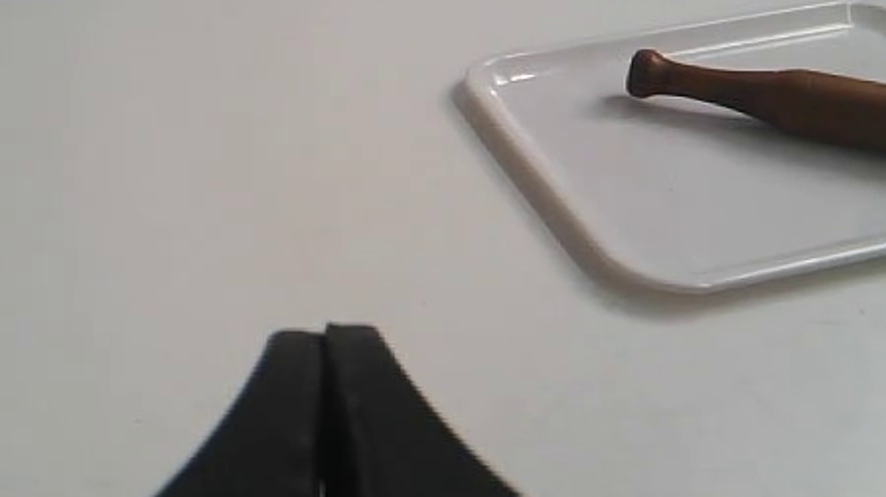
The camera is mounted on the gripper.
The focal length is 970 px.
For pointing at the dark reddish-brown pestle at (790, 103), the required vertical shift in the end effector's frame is down.
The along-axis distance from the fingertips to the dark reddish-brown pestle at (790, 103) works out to 31.8cm.
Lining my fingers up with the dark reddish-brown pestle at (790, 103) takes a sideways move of 21.0cm to the right.
